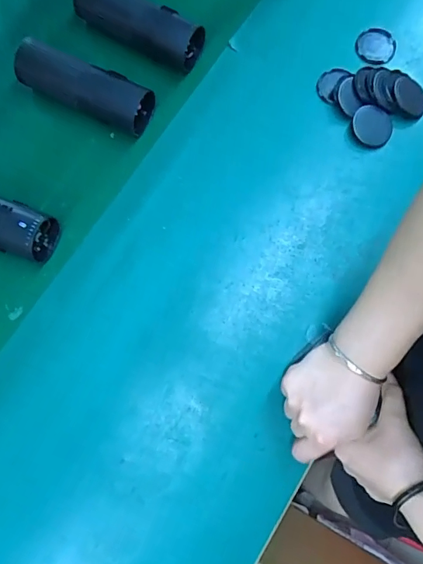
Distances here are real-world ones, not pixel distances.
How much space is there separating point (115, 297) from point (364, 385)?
0.273 m

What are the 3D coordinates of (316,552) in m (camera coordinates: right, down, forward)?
(0.200, 0.513, 0.828)

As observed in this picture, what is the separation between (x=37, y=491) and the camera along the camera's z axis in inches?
17.59

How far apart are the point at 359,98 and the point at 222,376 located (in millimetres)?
371

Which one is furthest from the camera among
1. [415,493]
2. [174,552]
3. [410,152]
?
[410,152]

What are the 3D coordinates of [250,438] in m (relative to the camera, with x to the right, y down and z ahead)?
(0.041, 0.165, 0.459)

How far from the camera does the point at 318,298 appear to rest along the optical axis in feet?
1.614

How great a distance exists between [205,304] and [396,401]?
21.6 centimetres

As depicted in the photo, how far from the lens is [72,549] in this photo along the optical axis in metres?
0.436

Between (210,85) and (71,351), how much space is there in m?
0.372

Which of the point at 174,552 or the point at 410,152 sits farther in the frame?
the point at 410,152

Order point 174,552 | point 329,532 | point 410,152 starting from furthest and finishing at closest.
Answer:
point 329,532, point 410,152, point 174,552

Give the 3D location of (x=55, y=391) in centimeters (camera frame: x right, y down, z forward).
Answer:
(-16.8, 11.8, 46.9)

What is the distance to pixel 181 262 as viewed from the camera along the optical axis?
0.504 meters

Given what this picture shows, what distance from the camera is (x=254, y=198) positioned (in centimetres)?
52.8

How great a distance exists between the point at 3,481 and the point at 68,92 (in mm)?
435

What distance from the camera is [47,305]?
0.487 m

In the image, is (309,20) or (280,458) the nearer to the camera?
(280,458)

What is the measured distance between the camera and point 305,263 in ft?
1.651

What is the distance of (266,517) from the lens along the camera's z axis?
442 millimetres

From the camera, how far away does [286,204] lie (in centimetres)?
51.8

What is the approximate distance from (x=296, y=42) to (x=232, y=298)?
352 millimetres

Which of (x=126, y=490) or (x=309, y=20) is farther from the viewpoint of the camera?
(x=309, y=20)
